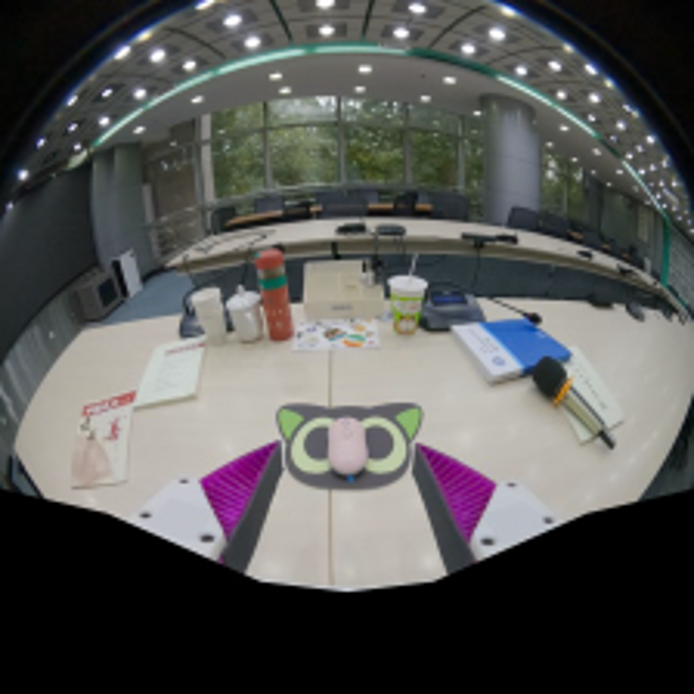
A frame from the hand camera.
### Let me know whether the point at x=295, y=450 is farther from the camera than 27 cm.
Yes

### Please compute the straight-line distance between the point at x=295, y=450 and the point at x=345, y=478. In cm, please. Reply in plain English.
Measured in 3D, the distance from the point at x=295, y=450 to the point at x=345, y=478 is 9.4 cm.

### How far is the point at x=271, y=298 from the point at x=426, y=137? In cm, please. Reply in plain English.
The 3D distance between the point at x=271, y=298 and the point at x=426, y=137 comes to 554.0 cm.

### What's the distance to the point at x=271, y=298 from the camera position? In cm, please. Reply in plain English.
From the lens, the point at x=271, y=298 is about 60.4 cm away.

